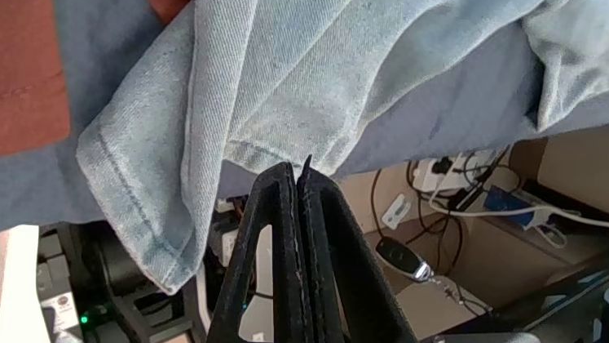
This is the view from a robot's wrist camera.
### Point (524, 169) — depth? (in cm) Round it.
153 centimetres.

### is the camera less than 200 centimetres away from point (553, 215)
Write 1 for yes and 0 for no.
1

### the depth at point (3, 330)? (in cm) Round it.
66 centimetres.

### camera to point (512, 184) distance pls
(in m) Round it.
1.58 metres.

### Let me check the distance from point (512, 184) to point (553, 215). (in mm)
133 millimetres.

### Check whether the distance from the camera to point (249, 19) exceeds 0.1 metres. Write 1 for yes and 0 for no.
1

